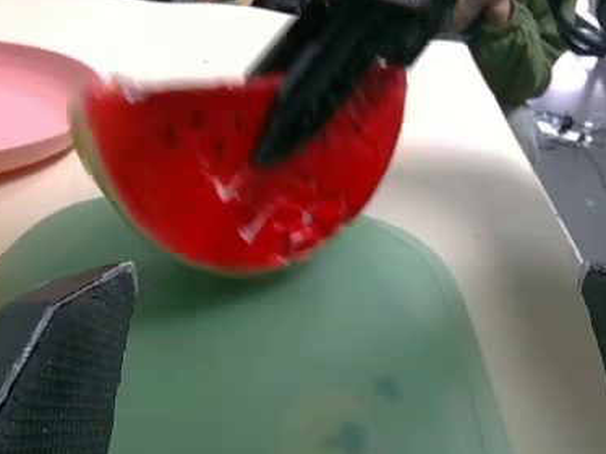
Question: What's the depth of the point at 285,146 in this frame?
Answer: About 254 mm from the camera.

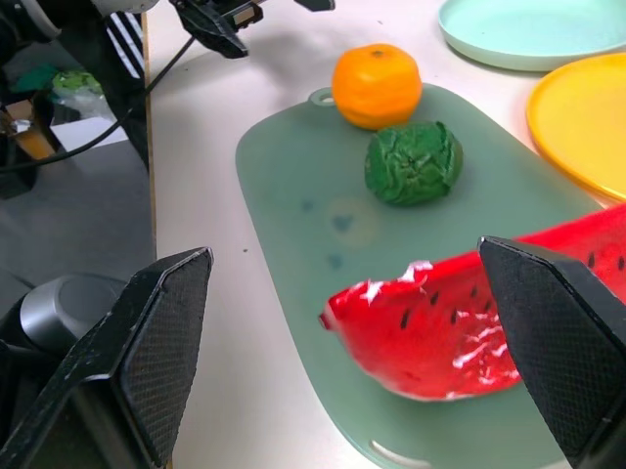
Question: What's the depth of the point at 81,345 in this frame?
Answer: About 60 mm from the camera.

